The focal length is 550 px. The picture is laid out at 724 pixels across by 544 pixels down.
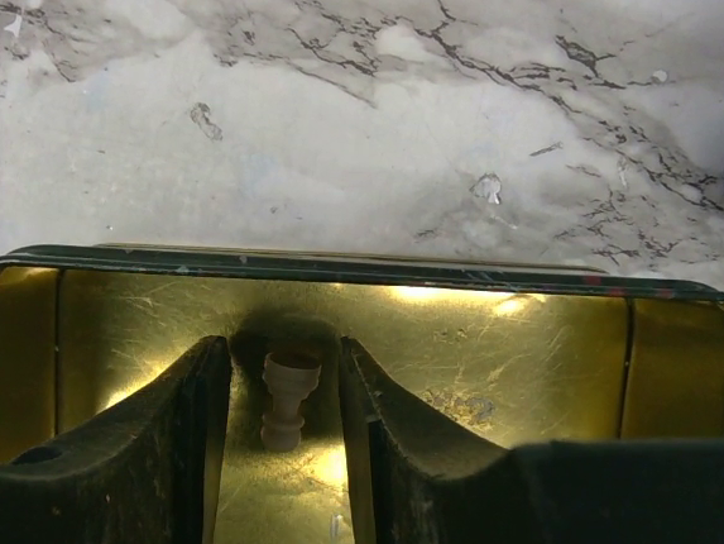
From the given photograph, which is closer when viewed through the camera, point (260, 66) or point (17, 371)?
point (17, 371)

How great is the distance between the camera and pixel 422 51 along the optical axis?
0.162 meters

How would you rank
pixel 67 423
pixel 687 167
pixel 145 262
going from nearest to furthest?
1. pixel 145 262
2. pixel 67 423
3. pixel 687 167

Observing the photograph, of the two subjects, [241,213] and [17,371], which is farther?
[241,213]

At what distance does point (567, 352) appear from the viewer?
170mm

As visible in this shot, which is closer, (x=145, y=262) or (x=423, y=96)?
(x=145, y=262)

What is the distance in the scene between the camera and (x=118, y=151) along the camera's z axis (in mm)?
153

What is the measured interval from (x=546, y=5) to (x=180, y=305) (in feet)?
0.452

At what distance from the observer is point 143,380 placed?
156mm

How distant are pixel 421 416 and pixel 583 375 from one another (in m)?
0.098

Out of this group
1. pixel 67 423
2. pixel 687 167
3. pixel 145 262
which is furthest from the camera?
pixel 687 167

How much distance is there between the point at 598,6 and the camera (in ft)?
0.549

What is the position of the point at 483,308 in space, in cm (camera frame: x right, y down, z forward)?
(3.5, 1.1, 16.7)

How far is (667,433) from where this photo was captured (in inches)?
6.06

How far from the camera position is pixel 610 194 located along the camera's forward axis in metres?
0.172

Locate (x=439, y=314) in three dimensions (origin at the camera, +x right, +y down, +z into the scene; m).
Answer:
(0.022, 0.013, 0.165)

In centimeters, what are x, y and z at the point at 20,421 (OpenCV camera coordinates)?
(-8.5, 3.8, 12.8)

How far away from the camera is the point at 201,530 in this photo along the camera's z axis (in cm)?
9.8

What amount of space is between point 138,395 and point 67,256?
0.033 metres

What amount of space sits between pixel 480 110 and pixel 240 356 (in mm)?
101

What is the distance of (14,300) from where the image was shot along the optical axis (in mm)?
120

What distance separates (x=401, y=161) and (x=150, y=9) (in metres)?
0.084

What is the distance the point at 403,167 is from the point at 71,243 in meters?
0.101
